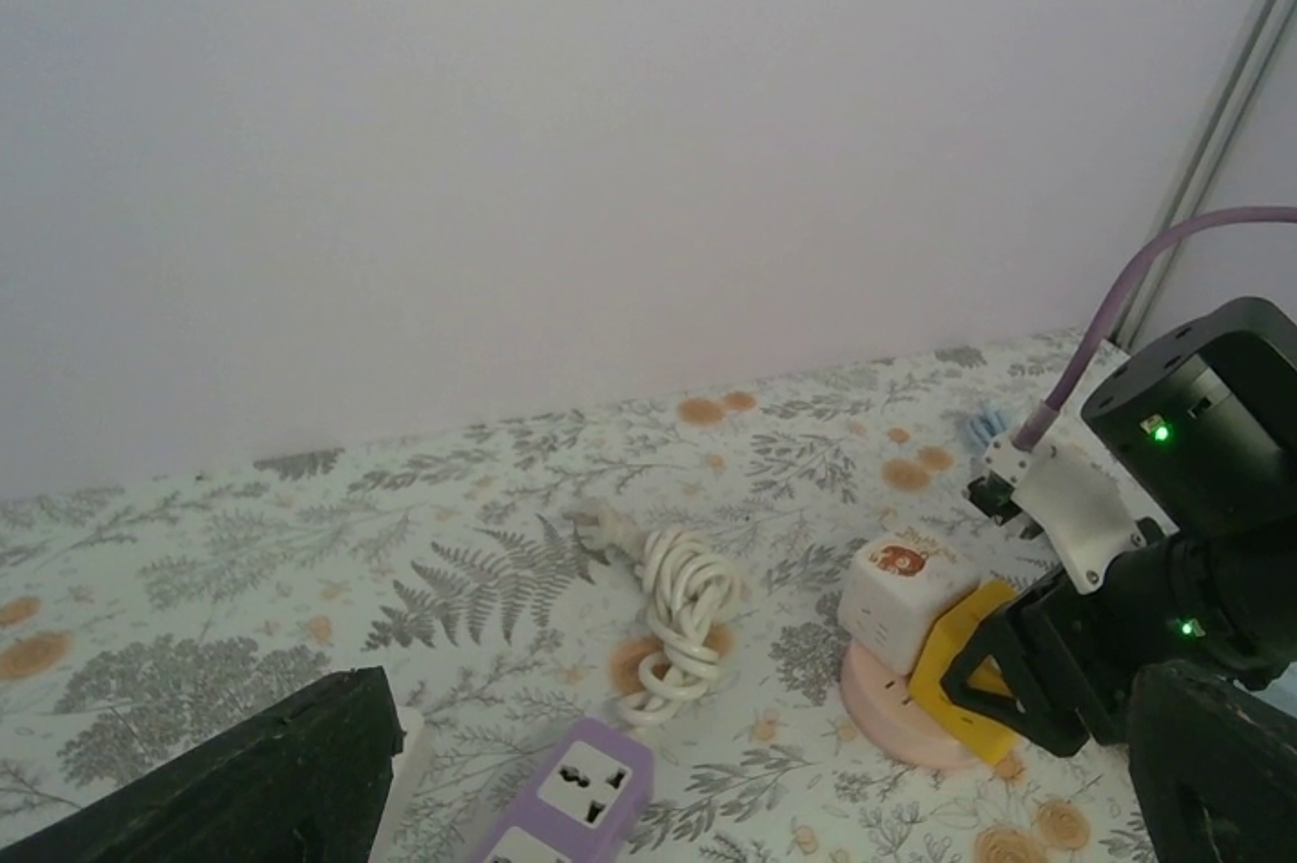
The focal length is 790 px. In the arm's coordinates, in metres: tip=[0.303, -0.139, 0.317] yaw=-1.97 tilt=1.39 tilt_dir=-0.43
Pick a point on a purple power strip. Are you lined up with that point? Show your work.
Purple power strip: pixel (570, 816)
Going straight down, the gripper lands: below the picture
Gap right in the picture ≈ -0.047 m
Gap up in the picture ≈ 0.132 m
Picture right, in the arm's axes = (cos(yaw), sin(yaw)) = (cos(-1.97), sin(-1.97)) = (-0.389, -0.921)
Picture up, in the arm's axes = (-sin(yaw), cos(yaw)) = (0.921, -0.389)
Move = gap right · picture right + gap up · picture up = -0.047 · (-0.389, -0.921) + 0.132 · (0.921, -0.389) = (0.140, -0.008) m
New position = tip + move = (0.303, -0.139) + (0.140, -0.008) = (0.443, -0.147) m
Length of the move = √(0.140² + (-0.008)²) = 0.140 m
Lined up (within 0.02 m)? 0.140 ≥ 0.02, so no
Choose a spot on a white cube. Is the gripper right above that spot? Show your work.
White cube: pixel (911, 573)
Going straight down, the gripper lands: below the picture
Gap right in the picture ≈ 0.117 m
Gap up in the picture ≈ 0.247 m
Picture right, in the arm's axes = (cos(yaw), sin(yaw)) = (cos(-1.97), sin(-1.97)) = (-0.389, -0.921)
Picture up, in the arm's axes = (-sin(yaw), cos(yaw)) = (0.921, -0.389)
Move = gap right · picture right + gap up · picture up = 0.117 · (-0.389, -0.921) + 0.247 · (0.921, -0.389) = (0.182, -0.204) m
New position = tip + move = (0.303, -0.139) + (0.182, -0.204) = (0.485, -0.343) m
Length of the move = √(0.182² + (-0.204)²) = 0.273 m
Lined up (within 0.02 m)? 0.273 ≥ 0.02, so no
